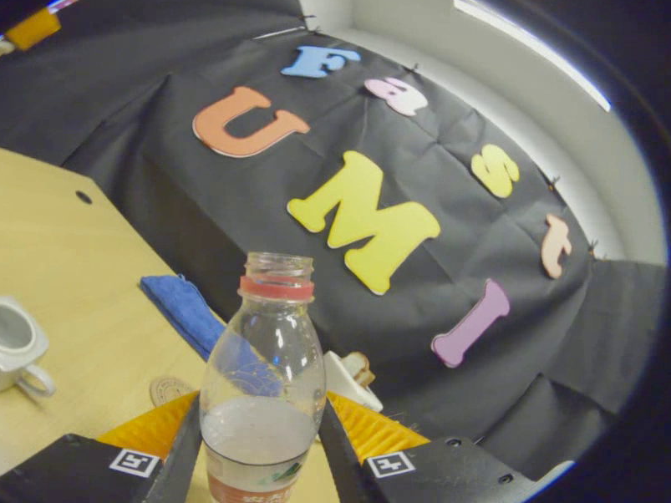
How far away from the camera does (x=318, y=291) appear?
0.677 m

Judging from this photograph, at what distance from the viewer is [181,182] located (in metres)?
0.664

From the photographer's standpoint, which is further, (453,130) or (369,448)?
(453,130)

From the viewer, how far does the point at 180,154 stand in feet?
2.224

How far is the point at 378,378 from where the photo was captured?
0.664 m

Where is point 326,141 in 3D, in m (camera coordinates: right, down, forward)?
(-0.009, -0.401, 0.804)

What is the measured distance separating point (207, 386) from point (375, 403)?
471 mm

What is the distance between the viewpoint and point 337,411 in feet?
0.351

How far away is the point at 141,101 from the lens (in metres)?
0.685

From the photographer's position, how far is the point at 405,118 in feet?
2.990

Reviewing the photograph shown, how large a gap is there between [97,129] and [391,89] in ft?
3.986

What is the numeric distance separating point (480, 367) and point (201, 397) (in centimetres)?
86.0

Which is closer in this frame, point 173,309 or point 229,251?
point 173,309

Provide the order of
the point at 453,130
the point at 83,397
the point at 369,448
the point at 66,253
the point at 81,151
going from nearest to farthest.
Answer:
the point at 369,448 < the point at 83,397 < the point at 66,253 < the point at 81,151 < the point at 453,130

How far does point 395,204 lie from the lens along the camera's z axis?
0.775 metres

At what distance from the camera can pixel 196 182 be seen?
67.3 centimetres

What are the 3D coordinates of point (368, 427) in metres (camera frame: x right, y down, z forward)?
(0.020, 0.082, 0.091)

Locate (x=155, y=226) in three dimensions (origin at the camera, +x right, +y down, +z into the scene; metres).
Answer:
(-0.509, -0.097, 0.642)

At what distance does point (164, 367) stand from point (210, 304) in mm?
373

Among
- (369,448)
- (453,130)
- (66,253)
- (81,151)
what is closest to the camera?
(369,448)

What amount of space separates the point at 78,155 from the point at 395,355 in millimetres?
1367

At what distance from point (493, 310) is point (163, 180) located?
1090mm

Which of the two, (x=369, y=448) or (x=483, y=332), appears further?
(x=483, y=332)
